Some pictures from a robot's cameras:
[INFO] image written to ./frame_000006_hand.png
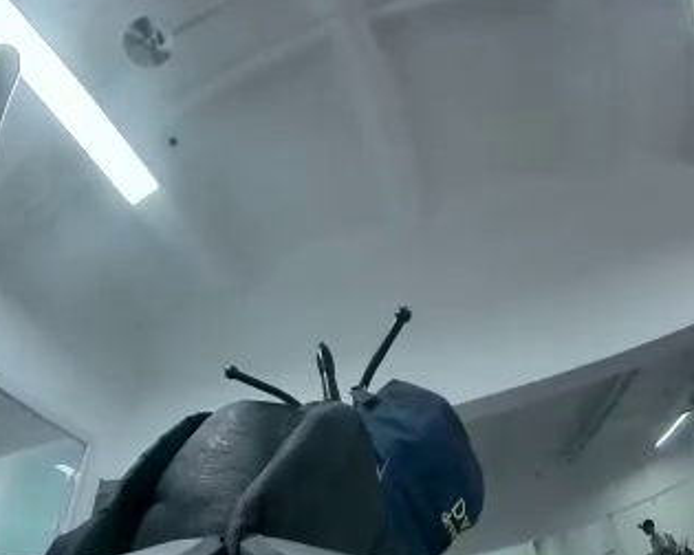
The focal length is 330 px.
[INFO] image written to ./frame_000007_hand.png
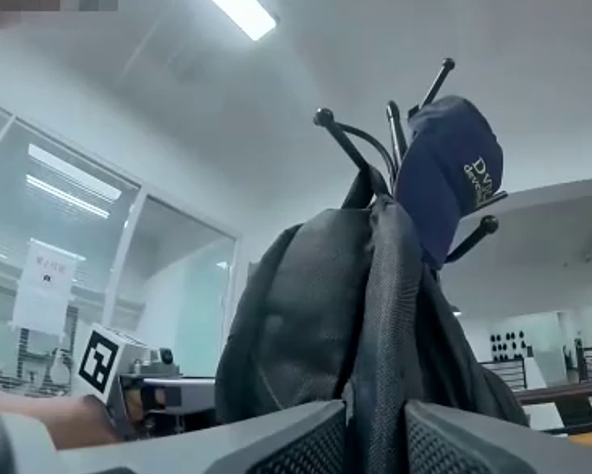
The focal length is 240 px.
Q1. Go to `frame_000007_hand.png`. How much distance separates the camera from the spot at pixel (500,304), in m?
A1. Around 4.22 metres.

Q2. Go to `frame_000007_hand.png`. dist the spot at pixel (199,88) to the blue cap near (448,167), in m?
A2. I'd say 2.44 metres.

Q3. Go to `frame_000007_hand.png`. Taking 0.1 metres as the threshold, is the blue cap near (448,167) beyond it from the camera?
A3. Yes

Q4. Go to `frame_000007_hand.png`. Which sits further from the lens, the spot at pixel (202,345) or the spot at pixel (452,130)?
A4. the spot at pixel (202,345)

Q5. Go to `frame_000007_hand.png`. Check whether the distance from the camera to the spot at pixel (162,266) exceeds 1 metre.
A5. Yes

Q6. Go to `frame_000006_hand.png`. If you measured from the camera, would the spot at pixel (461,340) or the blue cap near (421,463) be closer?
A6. Should be the blue cap near (421,463).

